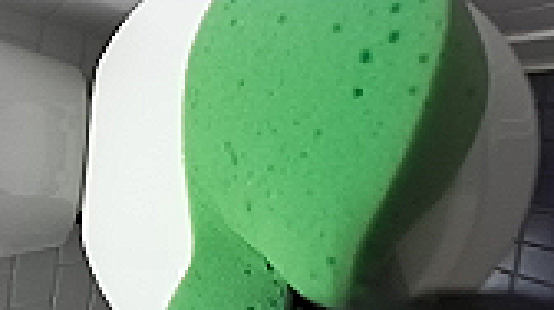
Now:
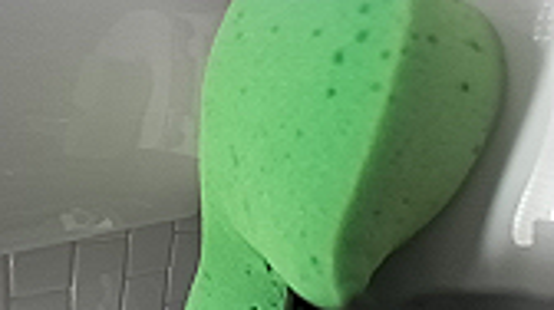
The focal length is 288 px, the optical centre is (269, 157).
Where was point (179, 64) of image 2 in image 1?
[48, 141]
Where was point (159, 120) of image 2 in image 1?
[33, 177]
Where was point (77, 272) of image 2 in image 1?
out of view
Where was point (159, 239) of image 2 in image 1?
[43, 272]
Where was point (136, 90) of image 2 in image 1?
[15, 159]
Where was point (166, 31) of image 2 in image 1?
[38, 122]
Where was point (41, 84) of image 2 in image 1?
out of view
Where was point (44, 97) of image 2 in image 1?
out of view
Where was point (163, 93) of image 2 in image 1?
[35, 160]
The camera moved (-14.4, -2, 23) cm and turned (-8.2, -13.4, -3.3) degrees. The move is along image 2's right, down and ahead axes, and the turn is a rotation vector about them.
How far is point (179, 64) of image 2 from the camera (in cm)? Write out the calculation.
In image 1: (48, 141)
Lens distortion: small
With the camera's turn undone = (48, 141) rotated by (8.2, 13.4, 3.3) degrees = (139, 94)
Parallax in x = 139 - 179 = -40 px
Pixels from centre = 139 - 269 = -130 px
Depth = (focal length × move right - pixels from centre × move ahead) / parallax = (288 × (-14.4) - (-130) × 23) / (-40) = (-4147.2 - (-2990)) / (-40) = -1157.2 / (-40) = 28.9 cm
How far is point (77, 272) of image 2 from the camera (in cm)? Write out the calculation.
In image 1: out of view, so can't triangulate
Estimated depth ≈ 45.0 cm
